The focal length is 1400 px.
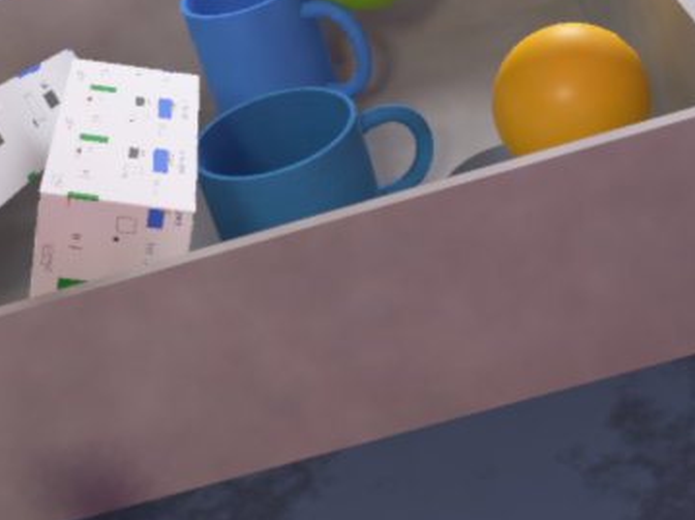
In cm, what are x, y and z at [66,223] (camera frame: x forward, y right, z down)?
(60.5, -12.3, -1.6)

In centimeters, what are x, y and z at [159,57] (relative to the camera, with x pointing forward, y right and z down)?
(95.4, -12.9, -14.0)

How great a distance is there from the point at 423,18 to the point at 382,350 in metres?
0.401

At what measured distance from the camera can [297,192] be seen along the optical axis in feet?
2.321

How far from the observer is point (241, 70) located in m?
0.854

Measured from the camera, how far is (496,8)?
0.963 metres

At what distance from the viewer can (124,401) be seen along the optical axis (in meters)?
0.619

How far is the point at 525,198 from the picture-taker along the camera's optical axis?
0.584m

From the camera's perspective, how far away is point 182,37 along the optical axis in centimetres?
94.8

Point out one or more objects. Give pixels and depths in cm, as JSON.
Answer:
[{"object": "box", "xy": [117, 174], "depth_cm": 62.6}, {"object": "mug", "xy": [268, 33], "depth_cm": 84.2}]

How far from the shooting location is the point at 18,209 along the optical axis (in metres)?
0.921

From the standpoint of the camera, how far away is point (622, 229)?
23.53 inches
